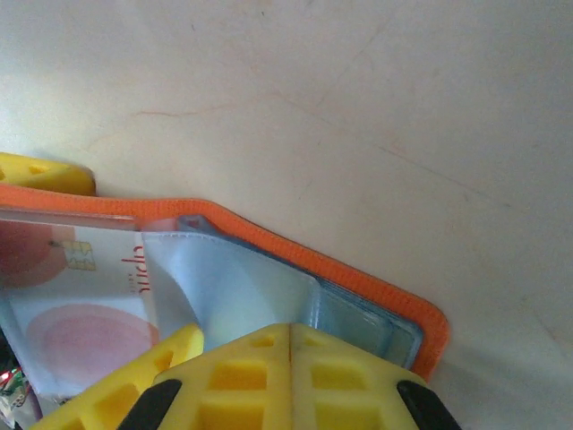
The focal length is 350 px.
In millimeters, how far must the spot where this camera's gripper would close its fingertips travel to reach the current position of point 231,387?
24

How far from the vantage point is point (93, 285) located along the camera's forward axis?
0.113m

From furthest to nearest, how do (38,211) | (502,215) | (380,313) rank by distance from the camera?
(38,211)
(380,313)
(502,215)

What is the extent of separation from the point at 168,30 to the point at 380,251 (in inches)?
2.90

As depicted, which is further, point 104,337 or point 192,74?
point 104,337

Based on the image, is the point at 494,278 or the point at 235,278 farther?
the point at 235,278

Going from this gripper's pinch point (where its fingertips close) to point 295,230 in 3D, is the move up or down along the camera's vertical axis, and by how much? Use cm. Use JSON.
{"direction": "up", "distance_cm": 3.0}

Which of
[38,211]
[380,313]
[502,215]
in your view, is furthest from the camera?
[38,211]

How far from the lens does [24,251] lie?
0.350 feet

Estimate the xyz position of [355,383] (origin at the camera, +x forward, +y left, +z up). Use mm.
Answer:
(72, -15, -35)

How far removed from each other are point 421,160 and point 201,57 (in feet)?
0.184

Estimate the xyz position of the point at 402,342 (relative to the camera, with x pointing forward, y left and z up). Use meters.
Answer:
(0.080, -0.027, -0.029)

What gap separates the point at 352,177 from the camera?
2.93 inches

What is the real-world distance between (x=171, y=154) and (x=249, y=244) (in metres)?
0.036

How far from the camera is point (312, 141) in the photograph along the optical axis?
76 mm

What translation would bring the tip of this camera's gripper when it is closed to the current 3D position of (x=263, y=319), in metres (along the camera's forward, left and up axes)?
(0.007, 0.007, 0.004)

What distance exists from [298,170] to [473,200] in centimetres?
3.7

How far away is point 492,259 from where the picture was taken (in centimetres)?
6.5

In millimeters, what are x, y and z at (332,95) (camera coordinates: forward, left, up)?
(70, -9, 24)

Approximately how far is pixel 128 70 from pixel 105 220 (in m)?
0.044

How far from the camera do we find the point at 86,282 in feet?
0.368

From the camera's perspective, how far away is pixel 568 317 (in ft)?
0.202

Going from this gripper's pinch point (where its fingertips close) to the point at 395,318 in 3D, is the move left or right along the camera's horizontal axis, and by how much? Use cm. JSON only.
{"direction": "right", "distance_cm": 2.4}

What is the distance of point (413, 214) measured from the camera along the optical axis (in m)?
0.070

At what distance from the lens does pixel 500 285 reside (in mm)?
66

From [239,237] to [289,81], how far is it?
4.5cm
